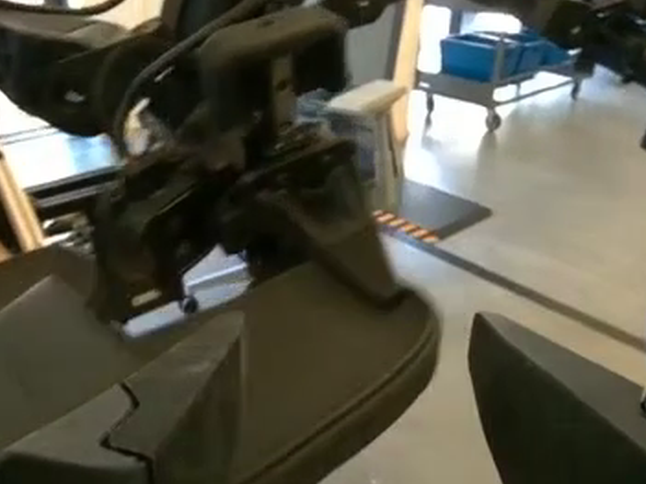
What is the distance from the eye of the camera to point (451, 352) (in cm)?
196.5

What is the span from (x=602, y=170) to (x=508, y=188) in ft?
2.294

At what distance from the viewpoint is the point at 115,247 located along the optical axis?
27.1 cm

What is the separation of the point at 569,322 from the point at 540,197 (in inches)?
43.18

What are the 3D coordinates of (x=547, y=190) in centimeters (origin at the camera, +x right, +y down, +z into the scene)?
(118.2, -27.3, 320.1)

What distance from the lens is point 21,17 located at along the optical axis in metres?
0.335

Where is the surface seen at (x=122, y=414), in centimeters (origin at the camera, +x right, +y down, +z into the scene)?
(-2.3, 1.9, 6.6)

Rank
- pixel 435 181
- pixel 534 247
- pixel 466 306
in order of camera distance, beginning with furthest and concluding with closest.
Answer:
1. pixel 435 181
2. pixel 534 247
3. pixel 466 306

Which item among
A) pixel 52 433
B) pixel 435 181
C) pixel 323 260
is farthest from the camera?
pixel 435 181

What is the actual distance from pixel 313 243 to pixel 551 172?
347.7cm

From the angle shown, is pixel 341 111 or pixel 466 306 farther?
pixel 466 306

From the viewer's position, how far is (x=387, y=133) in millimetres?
1724

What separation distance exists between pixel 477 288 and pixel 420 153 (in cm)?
145.4

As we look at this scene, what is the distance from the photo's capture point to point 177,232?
0.895ft

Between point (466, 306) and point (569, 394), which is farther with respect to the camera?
point (466, 306)

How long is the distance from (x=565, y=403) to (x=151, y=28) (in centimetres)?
30.9

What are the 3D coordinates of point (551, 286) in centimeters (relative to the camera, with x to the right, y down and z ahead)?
(88.4, 17.2, 235.9)

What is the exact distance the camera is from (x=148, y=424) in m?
0.064

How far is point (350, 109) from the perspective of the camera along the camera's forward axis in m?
1.550

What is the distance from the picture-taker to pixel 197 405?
72mm

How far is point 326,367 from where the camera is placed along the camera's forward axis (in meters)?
0.212

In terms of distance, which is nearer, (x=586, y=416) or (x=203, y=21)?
(x=586, y=416)

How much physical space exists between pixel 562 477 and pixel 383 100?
5.192 feet
